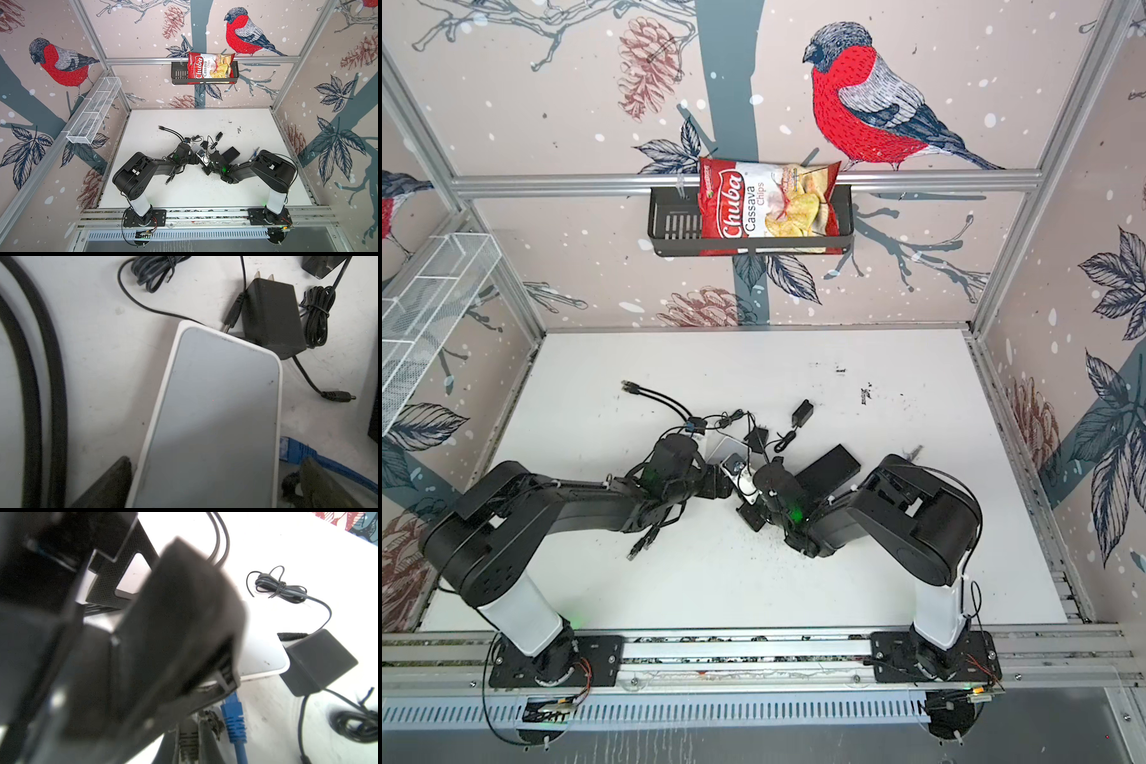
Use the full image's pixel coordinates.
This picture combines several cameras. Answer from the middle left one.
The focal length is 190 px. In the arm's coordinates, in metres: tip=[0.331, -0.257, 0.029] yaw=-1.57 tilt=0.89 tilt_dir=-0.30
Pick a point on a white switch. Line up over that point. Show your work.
White switch: at (208, 425)
Spot straight below the gripper: (213, 466)
Gap right in the image ≈ -0.004 m
Gap up in the image ≈ 0.018 m
Image right, in the arm's axes = (cos(yaw), sin(yaw)) = (cos(-1.57), sin(-1.57)) = (0.001, -1.000)
Image up, in the arm's axes = (-sin(yaw), cos(yaw)) = (1.000, 0.001)
Move = gap right * image right + gap up * image up = -0.004 * (0.001, -1.000) + 0.018 * (1.000, 0.001) = (0.018, 0.004) m
Goal = tip + move = (0.331, -0.257) + (0.018, 0.004) = (0.349, -0.253) m
Length of the move = sqrt(0.018^2 + 0.004^2) = 0.018 m
Already lined up (within 0.02 m)? 0.018 < 0.02, so yes
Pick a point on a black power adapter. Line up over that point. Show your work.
Black power adapter: at (271, 315)
Spot straight below the gripper: (213, 466)
Gap right in the image ≈ 0.038 m
Gap up in the image ≈ 0.083 m
Image right, in the arm's axes = (cos(yaw), sin(yaw)) = (cos(-1.57), sin(-1.57)) = (0.001, -1.000)
Image up, in the arm's axes = (-sin(yaw), cos(yaw)) = (1.000, 0.001)
Move = gap right * image right + gap up * image up = 0.038 * (0.001, -1.000) + 0.083 * (1.000, 0.001) = (0.083, -0.038) m
Goal = tip + move = (0.331, -0.257) + (0.083, -0.038) = (0.414, -0.295) m
Length of the move = sqrt(0.083^2 + (-0.038)^2) = 0.091 m
Already lined up (within 0.02 m)? 0.091 >= 0.02, so no
